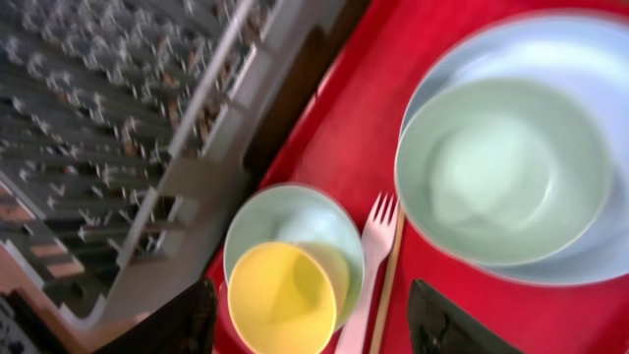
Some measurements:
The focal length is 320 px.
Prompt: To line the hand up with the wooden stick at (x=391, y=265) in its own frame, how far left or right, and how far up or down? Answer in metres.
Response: Right 0.065 m, down 0.102 m

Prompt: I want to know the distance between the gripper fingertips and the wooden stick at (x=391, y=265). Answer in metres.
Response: Around 0.181 m

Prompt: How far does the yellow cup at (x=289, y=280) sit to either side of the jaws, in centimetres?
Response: Left 1.7 cm

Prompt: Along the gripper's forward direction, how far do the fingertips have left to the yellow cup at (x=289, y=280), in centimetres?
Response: Around 11.1 cm

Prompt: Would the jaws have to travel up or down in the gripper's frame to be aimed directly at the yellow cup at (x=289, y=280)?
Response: Down

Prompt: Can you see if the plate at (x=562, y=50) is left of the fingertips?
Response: No

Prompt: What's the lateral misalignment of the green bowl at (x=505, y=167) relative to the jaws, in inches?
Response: Right 5.7 in

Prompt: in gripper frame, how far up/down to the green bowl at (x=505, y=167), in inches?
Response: Down 0.8 in

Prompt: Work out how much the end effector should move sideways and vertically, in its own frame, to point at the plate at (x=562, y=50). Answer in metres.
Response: Right 0.177 m, up 0.059 m

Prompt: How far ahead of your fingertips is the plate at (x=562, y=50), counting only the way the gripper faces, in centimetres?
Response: Around 17.0 cm

